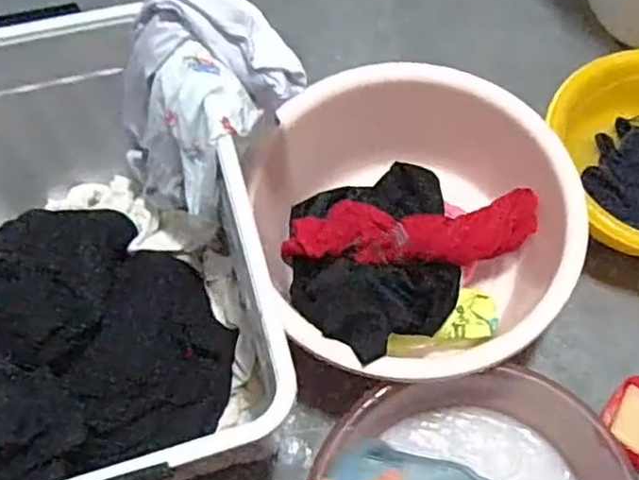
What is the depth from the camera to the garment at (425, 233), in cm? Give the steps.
Edge pixels: (281, 244), (537, 228)
Real span across the view ≈ 30.7 cm
Apparent span = √((537 - 281)² + (244 - 228)²) = 256 px
Focal length ≈ 680 px
Distance = focal length · real span / apparent span = 680 · 30.7 / 256 = 81.5 cm
